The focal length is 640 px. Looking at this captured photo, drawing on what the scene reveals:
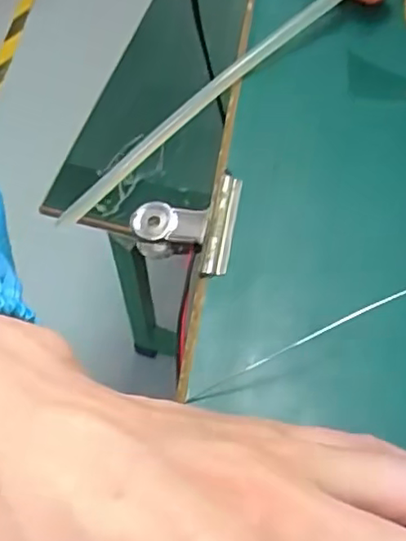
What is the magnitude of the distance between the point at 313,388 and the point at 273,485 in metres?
0.09

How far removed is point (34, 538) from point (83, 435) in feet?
0.09

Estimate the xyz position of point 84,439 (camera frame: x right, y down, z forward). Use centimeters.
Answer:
(-3.1, 4.4, 16.6)

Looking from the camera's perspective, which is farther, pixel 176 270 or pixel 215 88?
pixel 176 270

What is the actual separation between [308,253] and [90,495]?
7.86 inches

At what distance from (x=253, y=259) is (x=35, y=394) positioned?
0.581 feet

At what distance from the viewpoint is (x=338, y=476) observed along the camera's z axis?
0.17 meters

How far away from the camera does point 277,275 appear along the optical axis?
1.091 feet

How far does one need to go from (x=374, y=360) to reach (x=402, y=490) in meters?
0.10

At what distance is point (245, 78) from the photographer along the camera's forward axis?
32.2 centimetres

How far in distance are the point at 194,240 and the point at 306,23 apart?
13.8 centimetres

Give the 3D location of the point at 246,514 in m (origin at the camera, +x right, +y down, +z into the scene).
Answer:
(0.010, 0.059, 0.153)

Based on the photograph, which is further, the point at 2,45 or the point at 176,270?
the point at 2,45

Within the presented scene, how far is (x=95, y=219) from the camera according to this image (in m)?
0.67

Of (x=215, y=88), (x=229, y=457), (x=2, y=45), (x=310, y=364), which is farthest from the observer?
(x=2, y=45)

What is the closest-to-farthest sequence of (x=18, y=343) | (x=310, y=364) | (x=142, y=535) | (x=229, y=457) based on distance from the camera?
(x=142, y=535), (x=229, y=457), (x=18, y=343), (x=310, y=364)

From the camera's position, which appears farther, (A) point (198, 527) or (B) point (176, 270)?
(B) point (176, 270)

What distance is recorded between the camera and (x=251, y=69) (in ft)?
1.07

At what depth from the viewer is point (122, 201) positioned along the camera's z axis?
687 mm

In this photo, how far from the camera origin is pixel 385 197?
0.31m

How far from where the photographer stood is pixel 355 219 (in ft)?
1.03

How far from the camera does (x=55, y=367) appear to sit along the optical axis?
0.637 feet

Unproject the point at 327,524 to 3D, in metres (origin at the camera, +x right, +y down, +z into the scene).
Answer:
(0.031, 0.064, 0.158)
